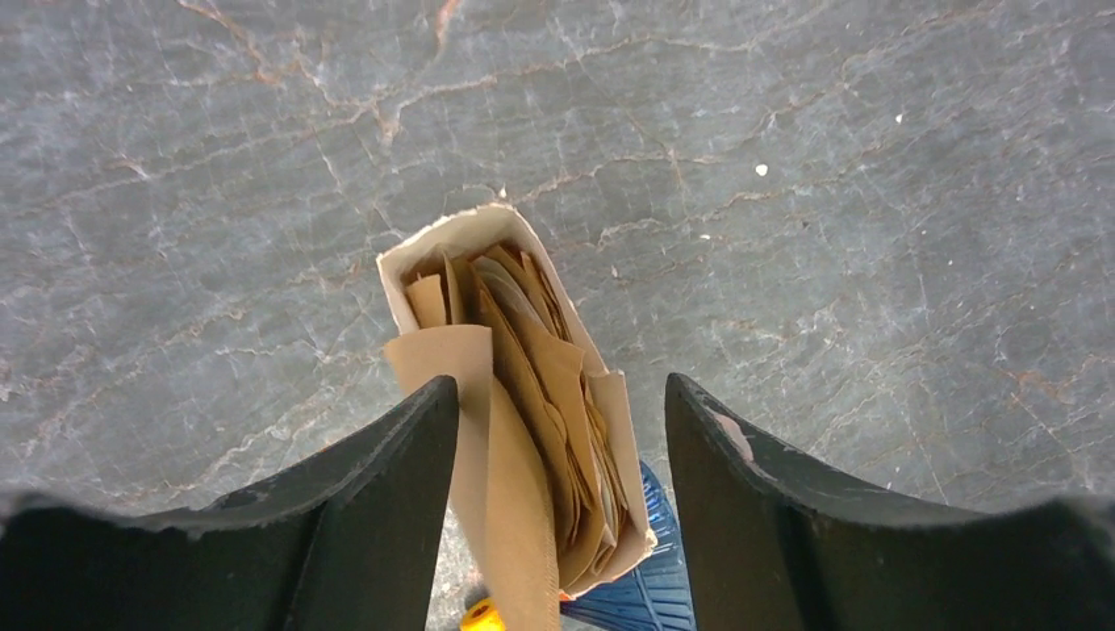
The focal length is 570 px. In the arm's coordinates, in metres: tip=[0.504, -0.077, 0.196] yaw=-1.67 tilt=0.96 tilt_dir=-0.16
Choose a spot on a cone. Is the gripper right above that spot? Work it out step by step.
Cone: at (640, 604)
Going straight down, the gripper lands at: (547, 380)
Gap right in the picture: about 0.053 m
Gap up in the picture: about -0.118 m
Picture right, in the arm's axes = (cos(yaw), sin(yaw)) = (cos(-1.67), sin(-1.67)) = (-0.099, -0.995)
Picture up, in the arm's axes = (-sin(yaw), cos(yaw)) = (0.995, -0.099)
Move = gap right * picture right + gap up * picture up = 0.053 * (-0.099, -0.995) + (-0.118) * (0.995, -0.099) = (-0.123, -0.041) m
Target = tip + move = (0.504, -0.077) + (-0.123, -0.041) = (0.381, -0.118) m
Distance to move = sqrt((-0.123)^2 + (-0.041)^2) = 0.130 m
Lined up (within 0.02 m)? 0.130 >= 0.02, so no
